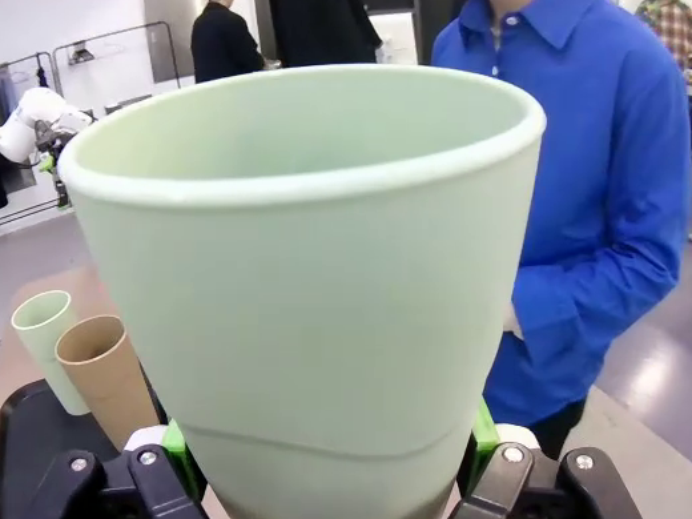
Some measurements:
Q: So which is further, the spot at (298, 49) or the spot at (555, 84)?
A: The spot at (298, 49) is more distant.
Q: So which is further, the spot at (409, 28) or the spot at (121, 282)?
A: The spot at (409, 28) is more distant.
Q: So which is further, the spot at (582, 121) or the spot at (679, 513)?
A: The spot at (679, 513) is more distant.
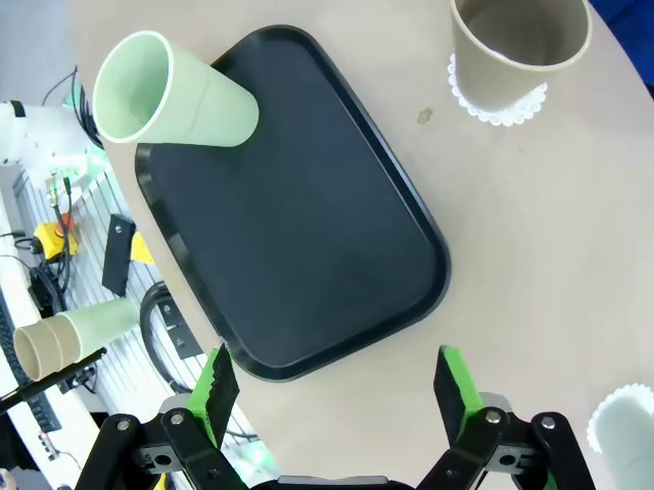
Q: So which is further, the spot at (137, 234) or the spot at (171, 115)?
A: The spot at (137, 234) is more distant.
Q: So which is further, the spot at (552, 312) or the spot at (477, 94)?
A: The spot at (552, 312) is more distant.
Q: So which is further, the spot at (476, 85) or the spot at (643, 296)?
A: The spot at (643, 296) is more distant.
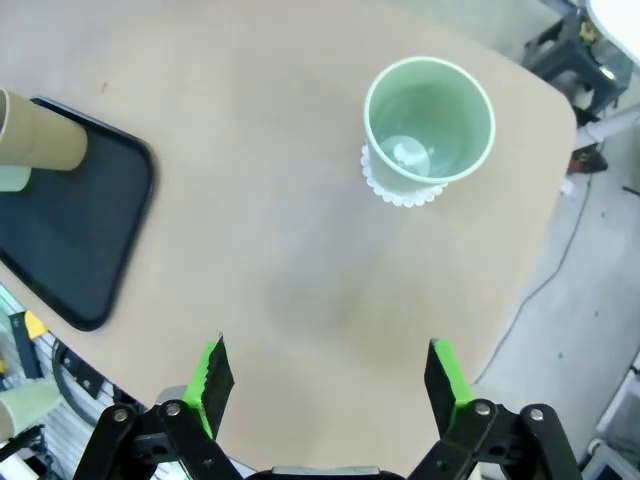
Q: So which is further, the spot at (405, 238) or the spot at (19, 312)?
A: The spot at (19, 312) is more distant.
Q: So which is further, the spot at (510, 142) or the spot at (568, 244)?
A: The spot at (568, 244) is more distant.
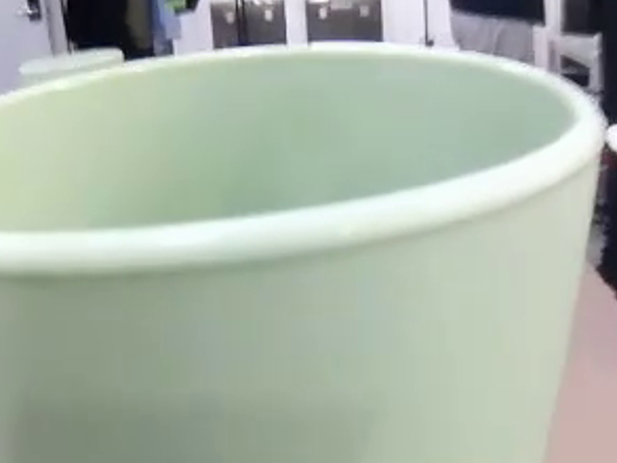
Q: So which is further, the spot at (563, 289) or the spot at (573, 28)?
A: The spot at (573, 28) is more distant.
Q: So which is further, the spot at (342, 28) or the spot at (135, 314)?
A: The spot at (342, 28) is more distant.
